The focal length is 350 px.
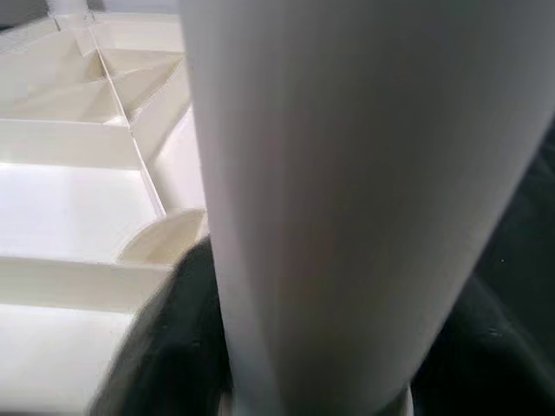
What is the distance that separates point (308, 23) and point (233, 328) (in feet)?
0.154

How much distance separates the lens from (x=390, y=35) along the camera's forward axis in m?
0.040

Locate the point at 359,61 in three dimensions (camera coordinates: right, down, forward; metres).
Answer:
(0.010, -0.017, 0.042)

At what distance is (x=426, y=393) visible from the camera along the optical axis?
6.0 cm

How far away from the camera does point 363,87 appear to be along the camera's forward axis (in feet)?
0.141

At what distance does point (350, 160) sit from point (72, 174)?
0.800 feet

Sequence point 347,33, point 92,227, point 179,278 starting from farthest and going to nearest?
1. point 92,227
2. point 179,278
3. point 347,33

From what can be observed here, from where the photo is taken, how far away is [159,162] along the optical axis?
25.6 centimetres

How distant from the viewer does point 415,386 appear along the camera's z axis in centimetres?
6.2

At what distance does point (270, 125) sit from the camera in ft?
0.157

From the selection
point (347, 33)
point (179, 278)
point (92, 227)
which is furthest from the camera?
point (92, 227)

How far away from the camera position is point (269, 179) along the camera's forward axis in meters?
0.051

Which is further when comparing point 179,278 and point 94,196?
point 94,196

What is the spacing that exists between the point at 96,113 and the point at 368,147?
0.340 meters

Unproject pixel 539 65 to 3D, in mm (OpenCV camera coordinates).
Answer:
(34, -18, 45)

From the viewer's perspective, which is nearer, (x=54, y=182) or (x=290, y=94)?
(x=290, y=94)

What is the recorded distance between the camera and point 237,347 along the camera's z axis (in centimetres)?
6.0

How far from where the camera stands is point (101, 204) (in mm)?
216

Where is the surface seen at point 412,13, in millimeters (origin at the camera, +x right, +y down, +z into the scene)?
(15, -21, 39)

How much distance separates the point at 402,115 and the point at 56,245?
19.1cm

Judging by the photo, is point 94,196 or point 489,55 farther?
point 94,196
